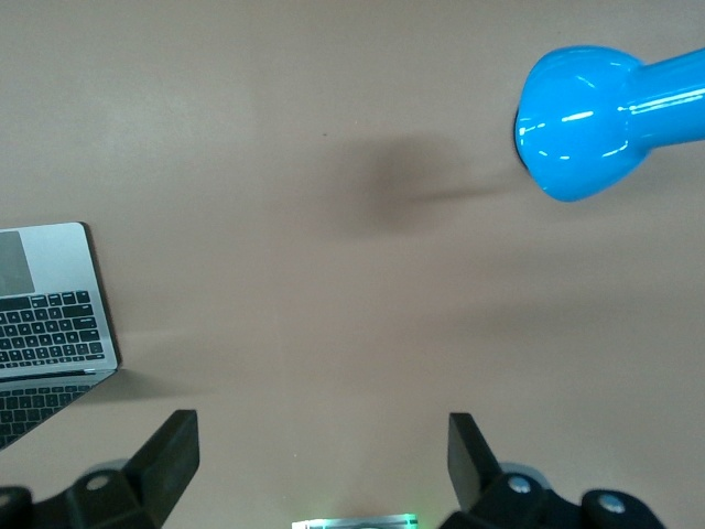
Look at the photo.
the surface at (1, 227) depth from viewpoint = 557 millimetres
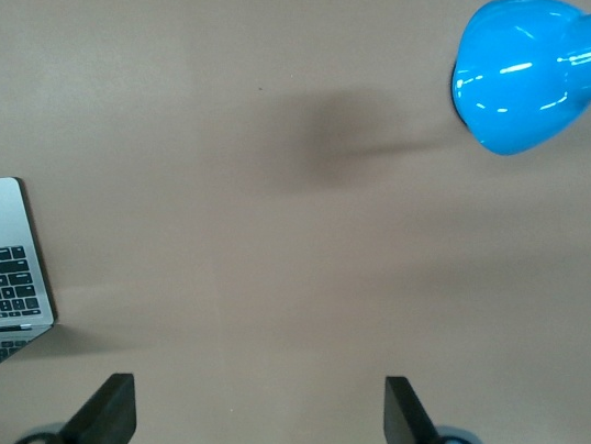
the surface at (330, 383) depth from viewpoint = 628 millimetres
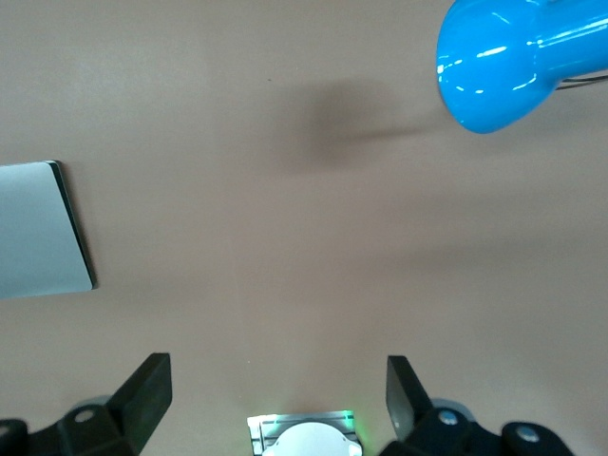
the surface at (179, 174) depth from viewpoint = 552 millimetres
